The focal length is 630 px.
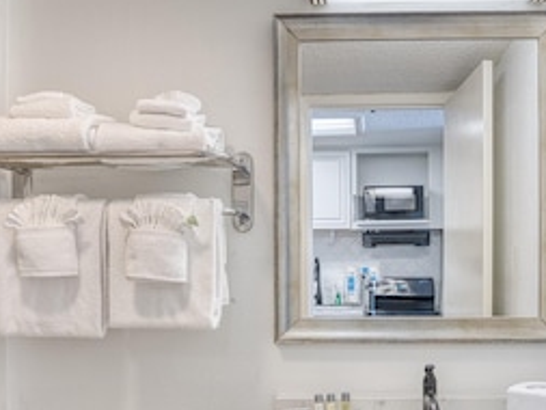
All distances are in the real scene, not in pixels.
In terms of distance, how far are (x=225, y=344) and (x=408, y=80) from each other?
87cm

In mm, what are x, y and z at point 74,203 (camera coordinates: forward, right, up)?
(1645, -486, -8)

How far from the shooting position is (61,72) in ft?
6.16

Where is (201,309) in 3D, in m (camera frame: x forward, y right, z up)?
(1.57, -0.17, -0.26)

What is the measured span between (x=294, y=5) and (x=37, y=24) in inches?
28.1

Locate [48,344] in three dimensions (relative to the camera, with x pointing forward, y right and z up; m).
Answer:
(1.78, -0.61, -0.39)

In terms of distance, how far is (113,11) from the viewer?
1.88 m

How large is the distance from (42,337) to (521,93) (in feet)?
4.73

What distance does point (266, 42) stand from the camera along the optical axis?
1.81 meters

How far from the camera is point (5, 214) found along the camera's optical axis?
167 cm

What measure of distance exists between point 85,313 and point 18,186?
17.1 inches

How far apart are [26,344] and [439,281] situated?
1.15 metres

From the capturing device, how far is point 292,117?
175 cm

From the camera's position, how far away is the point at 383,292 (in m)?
1.69

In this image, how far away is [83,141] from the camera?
156 centimetres

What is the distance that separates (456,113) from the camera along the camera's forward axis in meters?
1.71

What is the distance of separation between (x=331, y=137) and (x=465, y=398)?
797mm

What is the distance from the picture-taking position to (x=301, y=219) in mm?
1725
